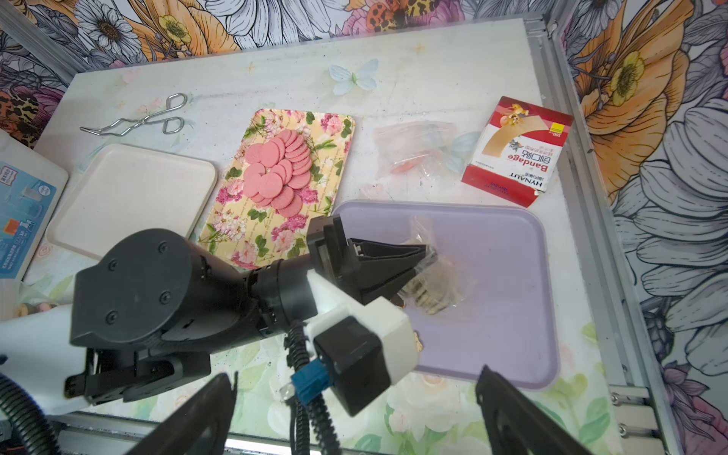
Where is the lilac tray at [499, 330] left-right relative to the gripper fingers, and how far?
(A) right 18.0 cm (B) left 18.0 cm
A

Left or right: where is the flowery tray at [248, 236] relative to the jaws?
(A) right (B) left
B

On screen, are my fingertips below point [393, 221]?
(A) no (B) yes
B

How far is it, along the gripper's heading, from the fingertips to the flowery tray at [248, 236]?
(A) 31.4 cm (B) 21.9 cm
A

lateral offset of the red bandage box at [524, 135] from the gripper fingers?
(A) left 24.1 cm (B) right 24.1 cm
B

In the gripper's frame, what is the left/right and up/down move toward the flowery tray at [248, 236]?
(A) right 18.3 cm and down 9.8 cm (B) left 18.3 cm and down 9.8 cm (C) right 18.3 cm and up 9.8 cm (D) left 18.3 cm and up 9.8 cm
B

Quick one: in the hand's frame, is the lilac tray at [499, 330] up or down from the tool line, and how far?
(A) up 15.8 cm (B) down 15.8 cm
B

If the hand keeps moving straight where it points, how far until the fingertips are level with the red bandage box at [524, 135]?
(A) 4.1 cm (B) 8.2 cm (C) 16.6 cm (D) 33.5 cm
D

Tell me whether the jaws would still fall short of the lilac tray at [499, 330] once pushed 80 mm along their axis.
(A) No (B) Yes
B

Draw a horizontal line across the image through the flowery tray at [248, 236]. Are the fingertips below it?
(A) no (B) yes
B

